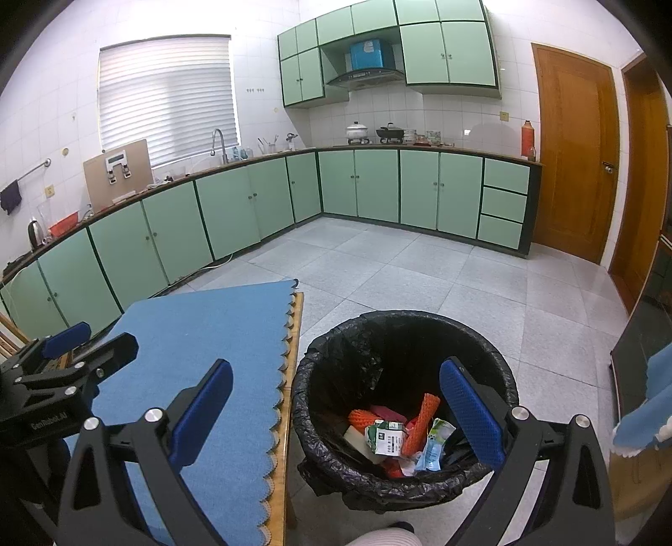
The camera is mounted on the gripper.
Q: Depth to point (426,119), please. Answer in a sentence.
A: The camera is 6.8 ft from point (426,119).
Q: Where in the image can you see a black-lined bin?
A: (403,336)
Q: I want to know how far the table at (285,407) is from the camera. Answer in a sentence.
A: It's 1.2 ft away.
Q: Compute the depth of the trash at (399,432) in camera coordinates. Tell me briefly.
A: 1.4 ft or so.
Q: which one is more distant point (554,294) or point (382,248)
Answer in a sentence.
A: My answer is point (382,248).
